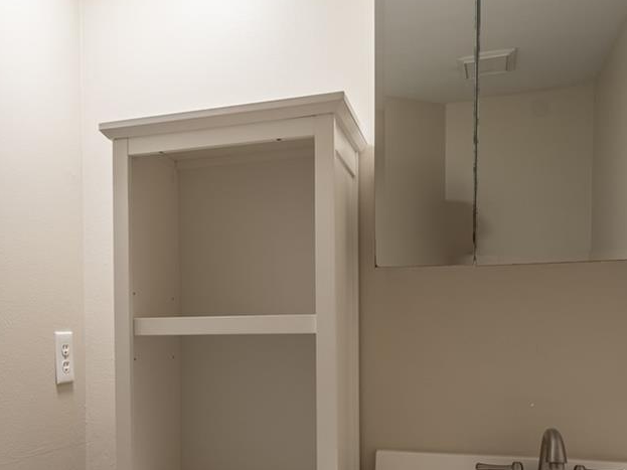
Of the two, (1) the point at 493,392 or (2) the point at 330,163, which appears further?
(1) the point at 493,392

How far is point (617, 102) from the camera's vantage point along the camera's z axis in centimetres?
165

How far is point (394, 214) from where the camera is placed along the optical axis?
5.52 feet

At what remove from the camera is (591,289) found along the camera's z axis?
66.9 inches

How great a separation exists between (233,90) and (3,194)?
2.02 feet

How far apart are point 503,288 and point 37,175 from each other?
1.04 m

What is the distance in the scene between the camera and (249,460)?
5.61 feet

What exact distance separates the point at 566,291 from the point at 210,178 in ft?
2.59

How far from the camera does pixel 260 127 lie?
1.45 meters

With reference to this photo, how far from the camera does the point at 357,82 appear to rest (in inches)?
71.9

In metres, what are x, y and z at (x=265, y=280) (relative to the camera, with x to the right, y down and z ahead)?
(-0.12, 0.11, 1.76)

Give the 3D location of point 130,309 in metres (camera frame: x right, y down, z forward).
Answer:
(-0.36, 0.14, 1.45)

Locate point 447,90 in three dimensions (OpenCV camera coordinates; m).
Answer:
(0.25, -0.28, 1.70)

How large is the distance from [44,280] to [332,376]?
710 millimetres

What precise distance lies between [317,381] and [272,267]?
0.40 metres

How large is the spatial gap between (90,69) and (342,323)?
97 centimetres

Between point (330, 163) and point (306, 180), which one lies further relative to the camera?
point (306, 180)

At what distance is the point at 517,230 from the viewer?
165 cm

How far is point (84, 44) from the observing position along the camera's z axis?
196cm

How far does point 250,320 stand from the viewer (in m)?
1.43
